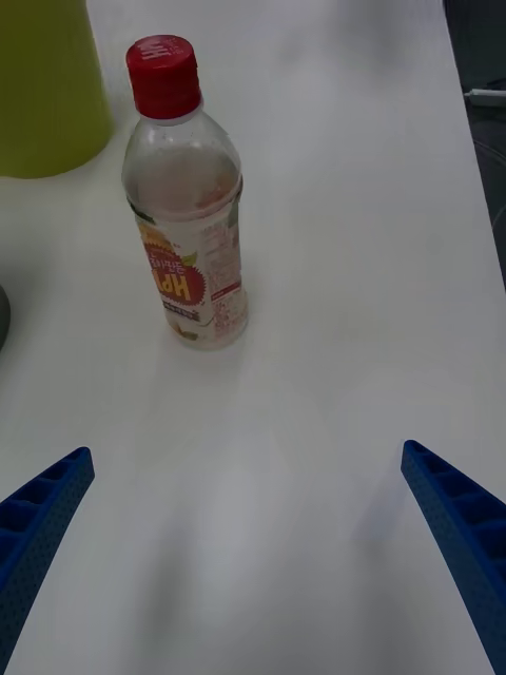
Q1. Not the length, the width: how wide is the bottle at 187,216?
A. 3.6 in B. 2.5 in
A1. B.

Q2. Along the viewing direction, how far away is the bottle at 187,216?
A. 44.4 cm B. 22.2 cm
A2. B.

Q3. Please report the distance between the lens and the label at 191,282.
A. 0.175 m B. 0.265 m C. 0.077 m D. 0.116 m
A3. B.

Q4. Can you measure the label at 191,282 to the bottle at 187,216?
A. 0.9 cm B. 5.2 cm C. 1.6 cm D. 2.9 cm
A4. B.

